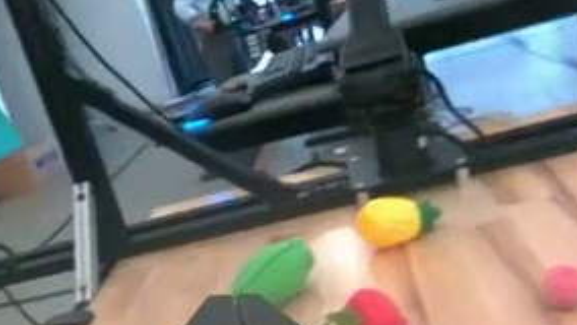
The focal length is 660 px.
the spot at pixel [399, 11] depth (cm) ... 115.3
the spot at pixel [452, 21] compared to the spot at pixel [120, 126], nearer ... spot at pixel [120, 126]
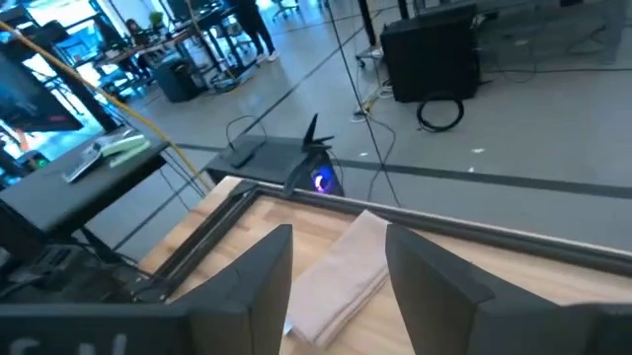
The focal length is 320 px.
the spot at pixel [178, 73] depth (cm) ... 475.8
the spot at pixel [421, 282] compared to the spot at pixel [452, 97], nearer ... spot at pixel [421, 282]
